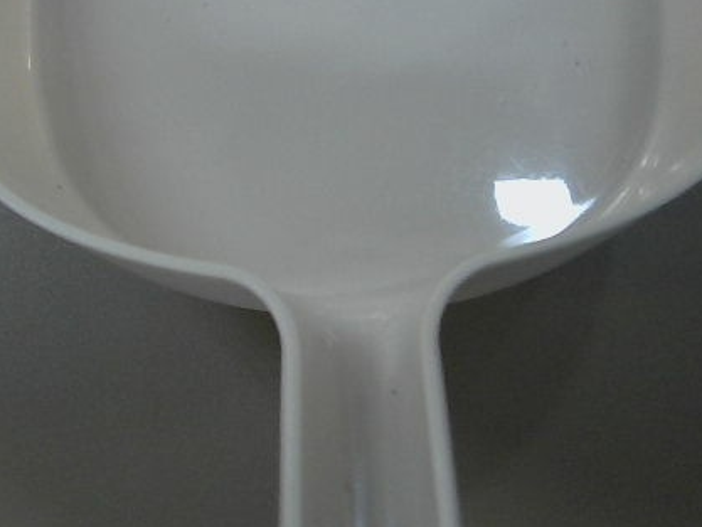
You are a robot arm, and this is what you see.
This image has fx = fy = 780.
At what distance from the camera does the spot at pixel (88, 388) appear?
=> around 26.8 cm
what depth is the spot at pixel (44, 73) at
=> around 23.9 cm
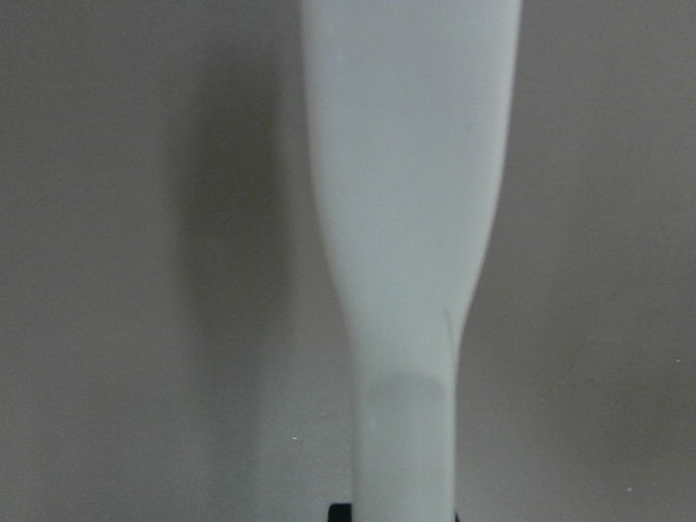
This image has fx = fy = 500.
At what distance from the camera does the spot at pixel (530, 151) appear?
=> around 28.3 cm
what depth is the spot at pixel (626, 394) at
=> around 34.1 cm
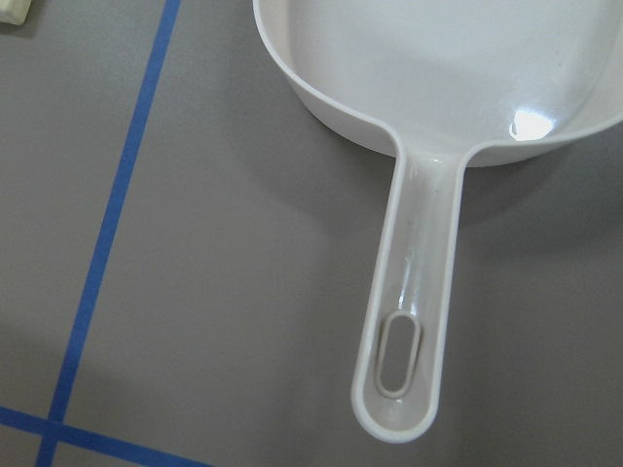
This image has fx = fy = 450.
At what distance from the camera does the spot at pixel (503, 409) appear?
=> around 24.8 cm
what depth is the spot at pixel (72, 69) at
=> around 29.7 cm
